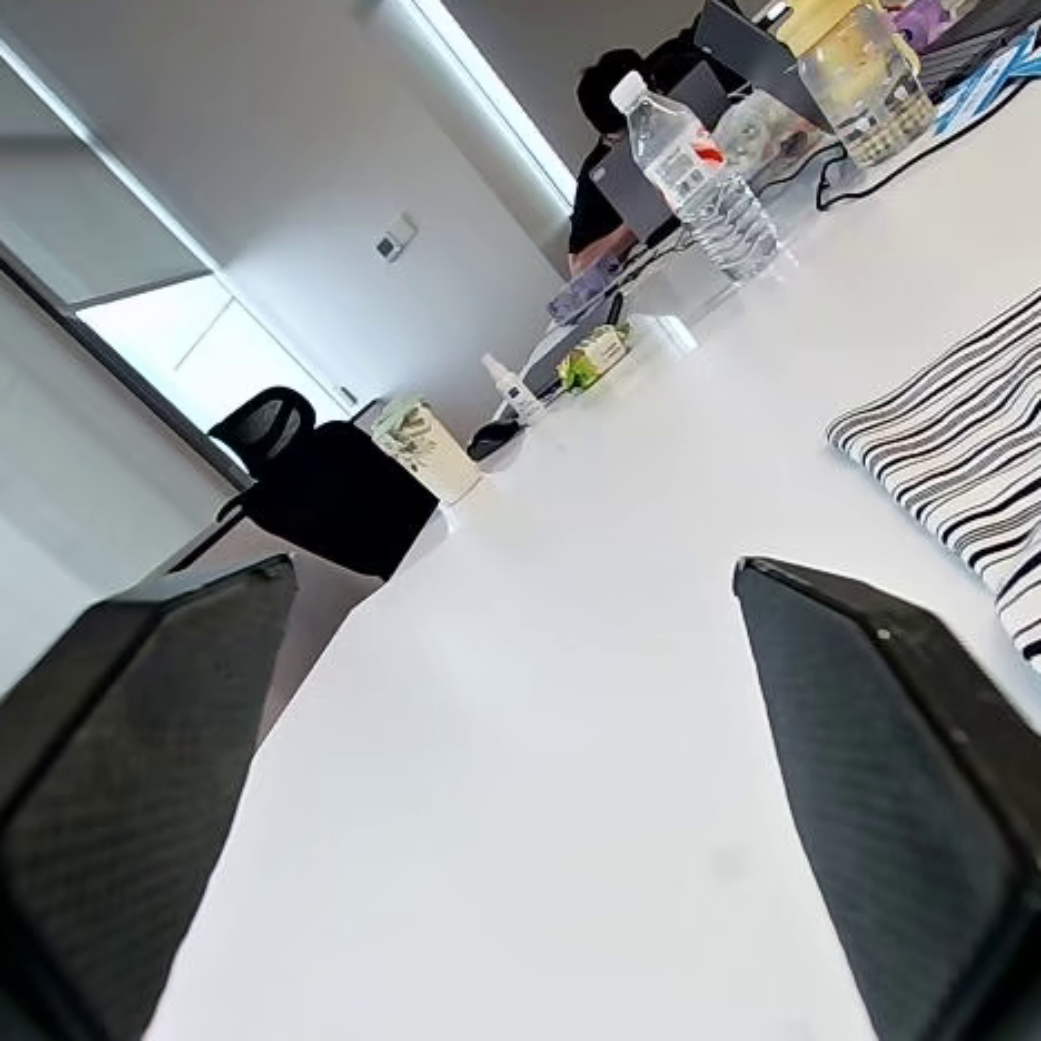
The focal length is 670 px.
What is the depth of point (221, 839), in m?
0.078
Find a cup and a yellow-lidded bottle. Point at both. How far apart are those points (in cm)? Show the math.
Cup: pixel (410, 430), depth ≈ 95.3 cm
Yellow-lidded bottle: pixel (855, 61), depth ≈ 67.6 cm
Difference across the image ≈ 59.5 cm
Depth difference = 95.3 − 67.6 = 27.7 cm
Distance = √(difference across the image² + depth difference²) = √(59.5² + 27.7²) = 65.6 cm
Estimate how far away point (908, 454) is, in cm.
27.4
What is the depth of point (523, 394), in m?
1.028
